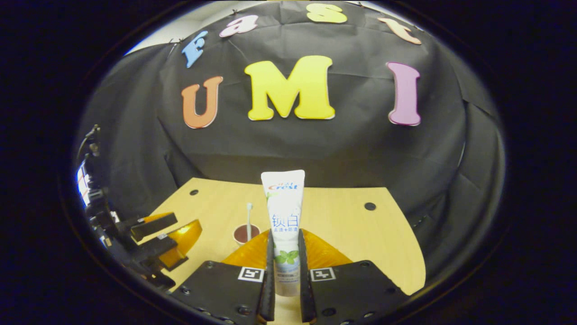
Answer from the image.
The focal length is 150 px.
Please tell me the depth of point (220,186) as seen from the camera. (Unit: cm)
About 70.3 cm.
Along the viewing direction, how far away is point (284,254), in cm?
The depth is 10.9 cm.
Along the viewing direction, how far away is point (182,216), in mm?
484 mm or so.
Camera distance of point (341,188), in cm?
Maybe 66.3 cm.
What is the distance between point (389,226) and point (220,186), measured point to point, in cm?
Around 82.0 cm, point to point.
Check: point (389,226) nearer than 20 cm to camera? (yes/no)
no
